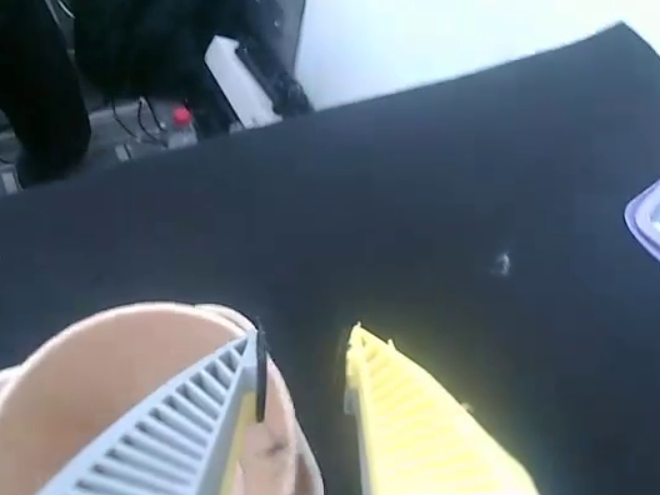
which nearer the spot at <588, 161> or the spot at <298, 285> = the spot at <298, 285>
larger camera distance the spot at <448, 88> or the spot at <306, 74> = the spot at <306, 74>
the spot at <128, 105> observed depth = 1.172 m
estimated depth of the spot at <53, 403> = 0.161 m
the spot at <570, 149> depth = 0.456 m
